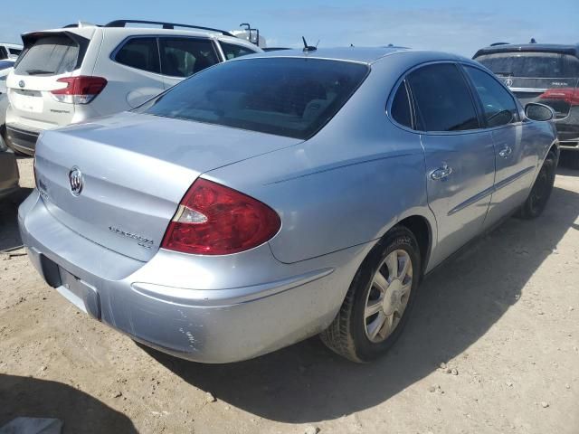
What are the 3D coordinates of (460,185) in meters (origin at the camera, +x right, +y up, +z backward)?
(0.98, 0.18, -2.80)

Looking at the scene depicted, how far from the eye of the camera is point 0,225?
426 cm

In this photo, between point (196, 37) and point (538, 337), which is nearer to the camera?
point (538, 337)

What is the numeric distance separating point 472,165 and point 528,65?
4.98 meters

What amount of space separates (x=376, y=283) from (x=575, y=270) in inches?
90.0

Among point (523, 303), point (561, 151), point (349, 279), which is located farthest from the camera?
point (561, 151)

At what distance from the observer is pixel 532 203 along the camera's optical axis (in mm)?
4723

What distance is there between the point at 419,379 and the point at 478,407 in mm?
297

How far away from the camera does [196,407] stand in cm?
218

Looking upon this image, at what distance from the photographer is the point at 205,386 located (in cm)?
232

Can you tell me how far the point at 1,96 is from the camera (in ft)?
21.9

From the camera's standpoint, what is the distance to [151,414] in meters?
2.12

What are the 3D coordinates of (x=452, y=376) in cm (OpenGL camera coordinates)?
(83, -81, -247)

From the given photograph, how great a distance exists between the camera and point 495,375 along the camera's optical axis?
2.49 metres

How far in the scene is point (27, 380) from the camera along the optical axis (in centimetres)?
230

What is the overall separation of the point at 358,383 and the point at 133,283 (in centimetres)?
125

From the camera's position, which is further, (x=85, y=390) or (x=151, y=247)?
(x=85, y=390)

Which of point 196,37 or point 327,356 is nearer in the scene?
point 327,356

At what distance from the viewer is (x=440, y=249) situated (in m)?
2.82

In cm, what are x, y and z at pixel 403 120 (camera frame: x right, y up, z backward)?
(58, 49, -250)

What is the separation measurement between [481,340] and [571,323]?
685 mm

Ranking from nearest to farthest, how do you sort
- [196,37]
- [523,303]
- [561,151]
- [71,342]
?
1. [71,342]
2. [523,303]
3. [196,37]
4. [561,151]

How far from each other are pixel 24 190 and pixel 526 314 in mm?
4784
